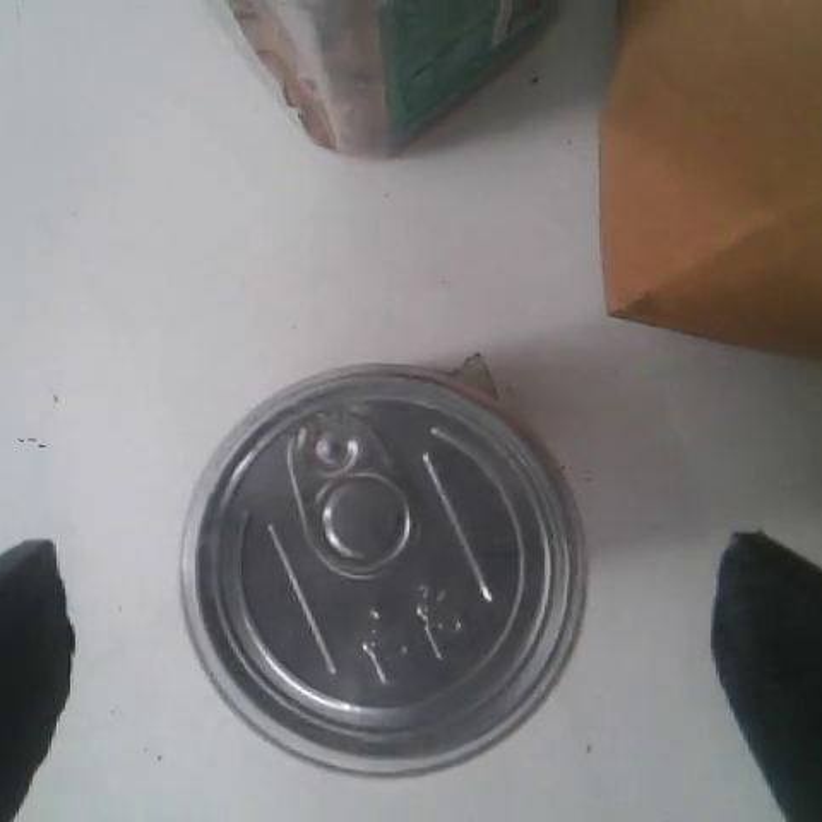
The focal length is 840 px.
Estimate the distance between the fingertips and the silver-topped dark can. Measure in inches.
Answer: roughly 1.4 inches
